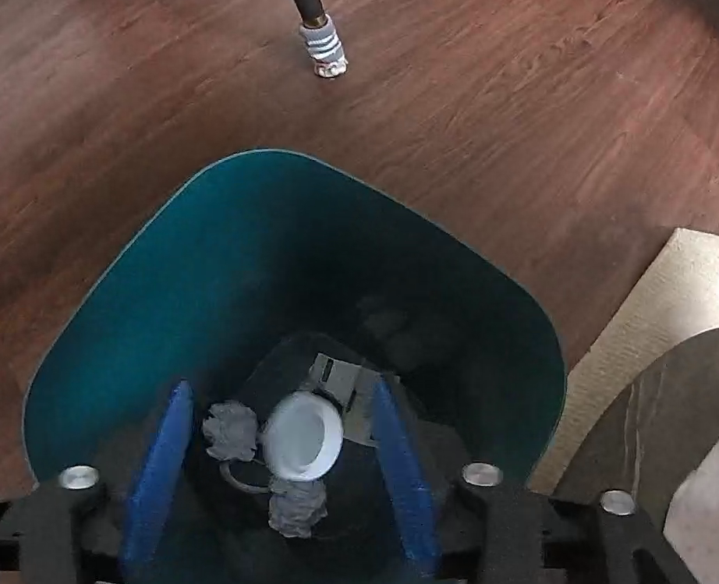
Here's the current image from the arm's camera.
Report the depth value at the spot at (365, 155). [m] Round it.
0.58 metres.
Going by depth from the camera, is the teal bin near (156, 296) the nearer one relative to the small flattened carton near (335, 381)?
Yep.
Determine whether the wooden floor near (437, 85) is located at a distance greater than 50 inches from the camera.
Nope.
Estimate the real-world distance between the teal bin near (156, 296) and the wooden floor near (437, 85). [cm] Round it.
51 centimetres.
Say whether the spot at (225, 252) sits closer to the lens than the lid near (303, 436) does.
Nope.
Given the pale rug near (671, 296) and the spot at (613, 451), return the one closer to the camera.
The spot at (613, 451).
